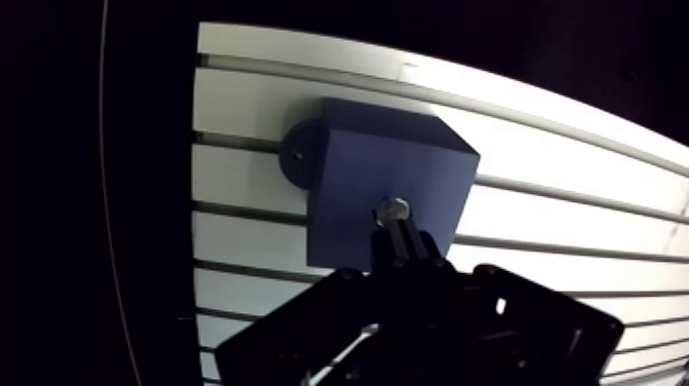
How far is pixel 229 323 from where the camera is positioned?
0.315 metres

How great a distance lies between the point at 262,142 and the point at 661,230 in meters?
0.397

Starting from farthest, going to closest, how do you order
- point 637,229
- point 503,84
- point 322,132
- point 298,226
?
point 637,229 → point 298,226 → point 503,84 → point 322,132

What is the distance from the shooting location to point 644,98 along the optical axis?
0.786 ft

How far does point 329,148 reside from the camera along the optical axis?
17.5 centimetres

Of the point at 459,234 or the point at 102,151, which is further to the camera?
the point at 459,234

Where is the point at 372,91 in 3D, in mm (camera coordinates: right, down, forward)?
(26, -64, 235)

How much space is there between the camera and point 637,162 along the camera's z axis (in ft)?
0.864

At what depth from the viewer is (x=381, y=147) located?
177mm

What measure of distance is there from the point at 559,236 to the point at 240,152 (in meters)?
0.263

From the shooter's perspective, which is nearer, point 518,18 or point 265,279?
point 518,18

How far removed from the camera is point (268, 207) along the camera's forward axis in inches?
10.46

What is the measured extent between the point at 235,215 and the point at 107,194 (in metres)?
0.100

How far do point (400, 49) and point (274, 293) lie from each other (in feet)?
0.657

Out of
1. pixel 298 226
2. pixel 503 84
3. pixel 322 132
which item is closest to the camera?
pixel 322 132

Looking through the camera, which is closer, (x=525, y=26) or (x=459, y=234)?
(x=525, y=26)

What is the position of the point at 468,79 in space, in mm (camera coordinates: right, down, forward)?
(88, -75, 232)

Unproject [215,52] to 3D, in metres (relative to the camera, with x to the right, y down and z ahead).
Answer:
(-0.068, -0.087, 0.219)

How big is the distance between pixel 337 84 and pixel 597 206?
0.242 m

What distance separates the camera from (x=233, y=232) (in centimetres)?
27.4

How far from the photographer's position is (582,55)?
22.8 cm

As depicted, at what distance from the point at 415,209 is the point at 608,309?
32.5 centimetres

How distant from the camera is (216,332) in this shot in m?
0.318
